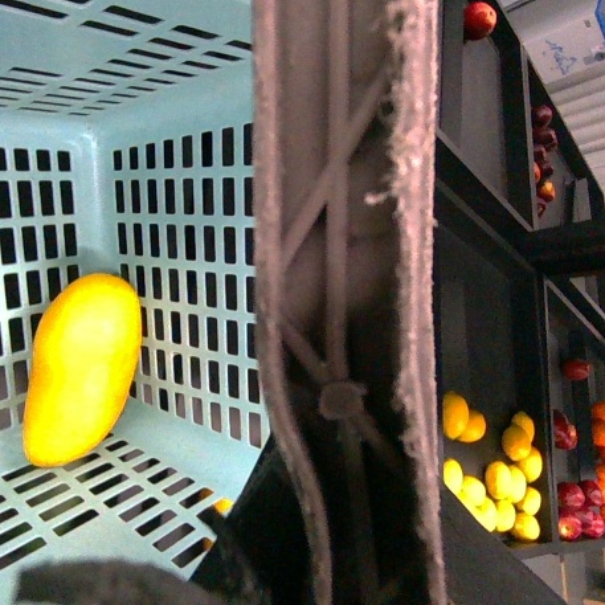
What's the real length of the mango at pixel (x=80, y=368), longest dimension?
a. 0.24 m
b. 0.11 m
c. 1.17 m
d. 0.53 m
b
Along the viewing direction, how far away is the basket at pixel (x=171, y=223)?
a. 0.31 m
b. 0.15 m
a
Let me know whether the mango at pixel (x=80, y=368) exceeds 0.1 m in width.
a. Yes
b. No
b
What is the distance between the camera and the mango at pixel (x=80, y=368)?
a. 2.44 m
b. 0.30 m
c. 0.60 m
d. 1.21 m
b
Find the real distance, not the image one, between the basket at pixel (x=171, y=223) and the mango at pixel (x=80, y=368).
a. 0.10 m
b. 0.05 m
a
